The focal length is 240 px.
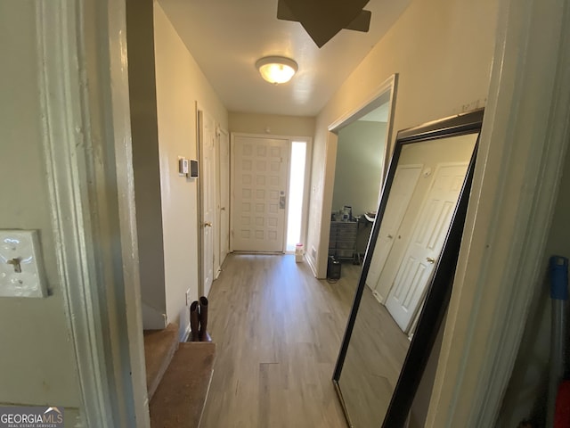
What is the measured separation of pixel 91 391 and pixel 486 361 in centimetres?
81

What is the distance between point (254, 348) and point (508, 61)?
224cm

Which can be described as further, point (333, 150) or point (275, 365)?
point (333, 150)

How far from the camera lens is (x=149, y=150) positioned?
1432mm

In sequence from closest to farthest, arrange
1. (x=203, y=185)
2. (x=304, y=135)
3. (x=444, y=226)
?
(x=444, y=226), (x=203, y=185), (x=304, y=135)

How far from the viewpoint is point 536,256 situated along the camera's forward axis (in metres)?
0.46

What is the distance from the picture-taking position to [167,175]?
158 centimetres

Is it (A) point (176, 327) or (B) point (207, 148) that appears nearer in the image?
(A) point (176, 327)

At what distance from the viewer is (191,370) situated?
155 centimetres

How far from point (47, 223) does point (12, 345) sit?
0.27 m

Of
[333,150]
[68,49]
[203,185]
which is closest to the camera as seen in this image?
[68,49]

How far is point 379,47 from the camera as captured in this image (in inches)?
64.9

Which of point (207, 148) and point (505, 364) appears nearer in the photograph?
point (505, 364)

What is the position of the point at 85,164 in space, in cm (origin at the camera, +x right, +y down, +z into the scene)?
(-34, -8, 41)

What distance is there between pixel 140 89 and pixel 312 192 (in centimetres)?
295

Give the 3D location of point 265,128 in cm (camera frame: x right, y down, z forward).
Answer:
(-32, -143, 398)

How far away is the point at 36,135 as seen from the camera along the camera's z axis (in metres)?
0.40

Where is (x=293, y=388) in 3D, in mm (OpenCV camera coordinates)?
(60, 1238, 1683)

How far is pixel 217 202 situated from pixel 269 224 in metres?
1.21

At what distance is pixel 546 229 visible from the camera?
1.48 ft

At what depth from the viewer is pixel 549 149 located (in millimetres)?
427

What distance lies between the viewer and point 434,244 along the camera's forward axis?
107 cm

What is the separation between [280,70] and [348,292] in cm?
261
